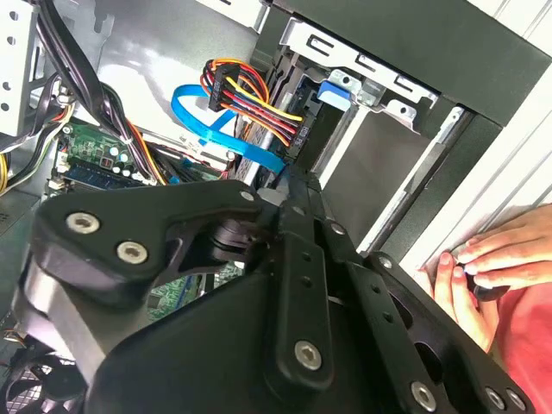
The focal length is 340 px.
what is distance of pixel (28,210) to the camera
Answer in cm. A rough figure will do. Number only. 33
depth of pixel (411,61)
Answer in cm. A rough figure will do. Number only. 15
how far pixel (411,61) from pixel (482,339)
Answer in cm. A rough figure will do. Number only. 45
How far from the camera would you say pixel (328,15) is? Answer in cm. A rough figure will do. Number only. 14
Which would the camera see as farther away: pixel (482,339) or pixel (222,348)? pixel (482,339)
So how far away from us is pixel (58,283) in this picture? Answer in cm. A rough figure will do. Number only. 7
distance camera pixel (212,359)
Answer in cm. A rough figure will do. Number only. 6
